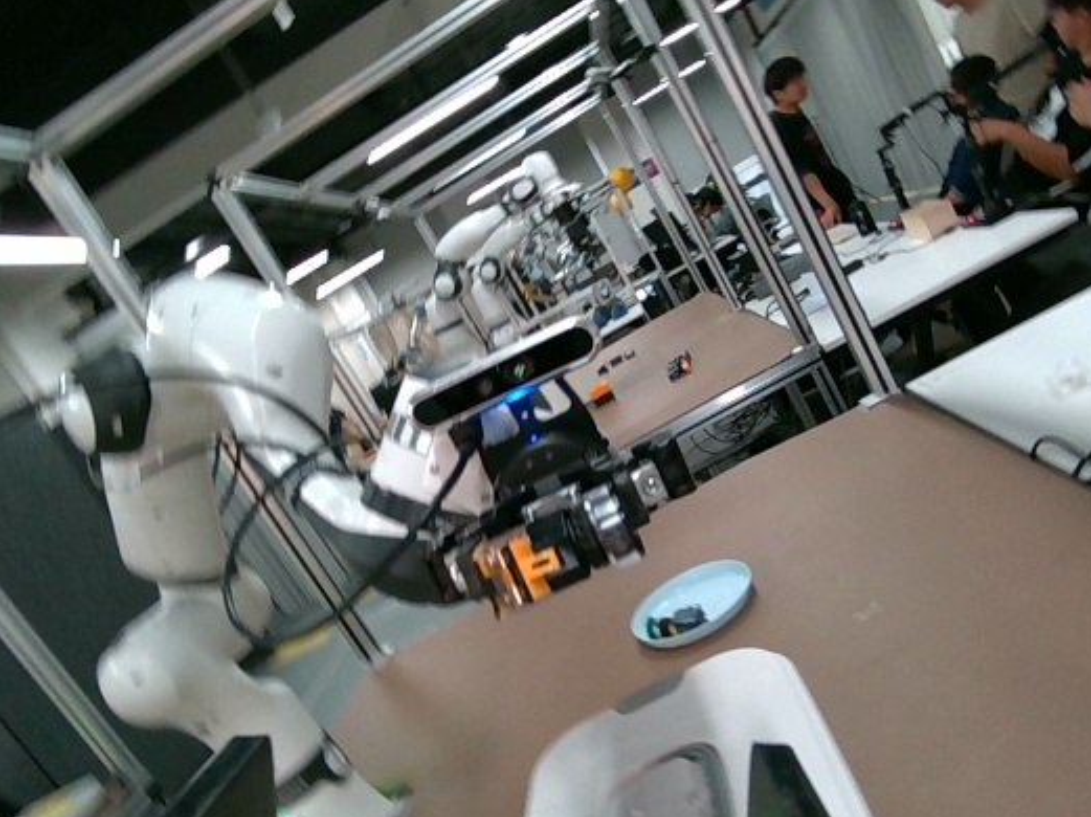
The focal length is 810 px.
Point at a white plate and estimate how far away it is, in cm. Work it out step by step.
Location: (715, 585)
Opposite edges: (636, 634), (750, 577)
Span in pixels = sqrt((750 - 636)**2 + (634 - 577)**2) = 127 px
Real span ~ 17.6 cm
Depth = focal length * real span / span in pixels = 810 * 17.6 / 127 = 112.3 cm
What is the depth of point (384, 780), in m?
1.174
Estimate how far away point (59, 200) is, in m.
1.469
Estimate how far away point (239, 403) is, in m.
0.710
